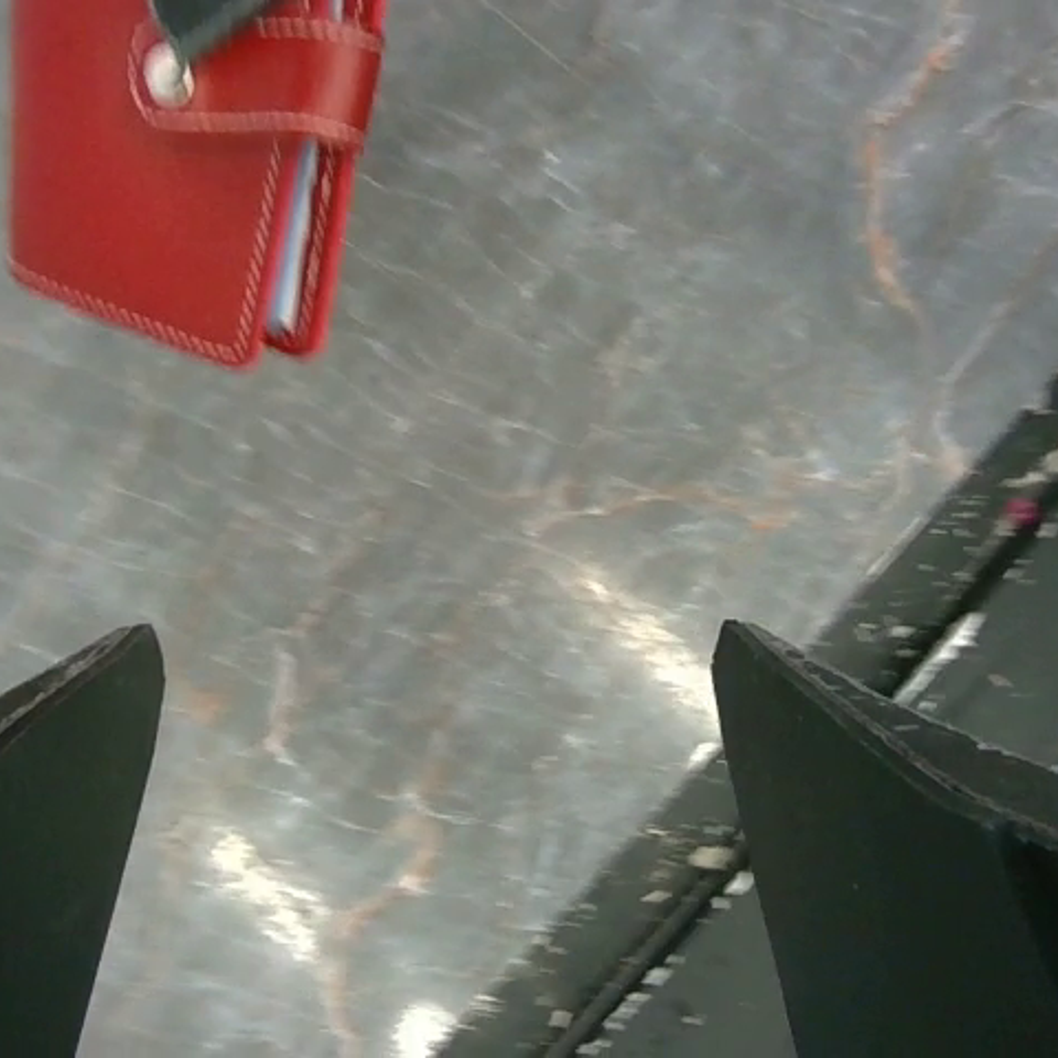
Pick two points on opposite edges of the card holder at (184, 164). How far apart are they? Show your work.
Actual size ≈ 5.6 cm
Edges: (198, 60), (198, 353)
Apparent size = 353 − 60 = 293 px
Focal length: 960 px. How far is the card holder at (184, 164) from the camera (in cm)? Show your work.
Depth = focal length × actual size ÷ apparent size = 960 × 5.6 ÷ 293 = 18.3 cm
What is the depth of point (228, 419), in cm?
34.3
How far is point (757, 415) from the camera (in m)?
0.349
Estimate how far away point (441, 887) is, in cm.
32.0
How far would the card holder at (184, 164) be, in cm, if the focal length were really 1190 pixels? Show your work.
Depth = focal length × actual size ÷ apparent size = 1190 × 5.6 ÷ 293 = 22.7 cm
